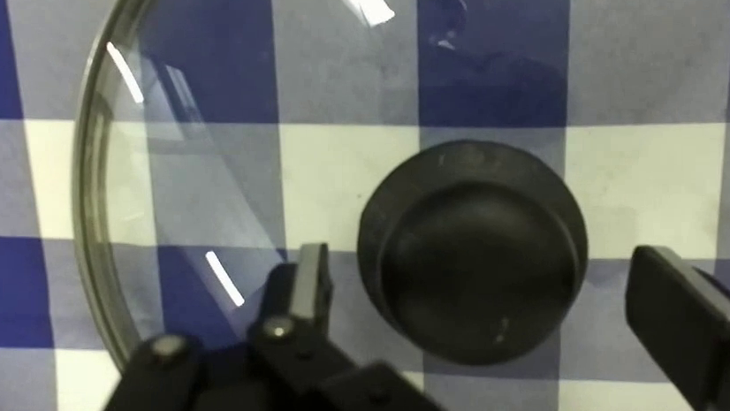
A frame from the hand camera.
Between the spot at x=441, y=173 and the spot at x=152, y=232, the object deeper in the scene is the spot at x=152, y=232.
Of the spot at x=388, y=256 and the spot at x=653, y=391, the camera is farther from the spot at x=653, y=391.
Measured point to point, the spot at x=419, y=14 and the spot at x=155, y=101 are 87 mm apart.
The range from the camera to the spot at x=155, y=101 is 206 mm.
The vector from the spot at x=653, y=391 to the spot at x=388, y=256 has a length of 108 mm.
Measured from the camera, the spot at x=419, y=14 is 191 mm away.
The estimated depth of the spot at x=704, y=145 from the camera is 191 mm.
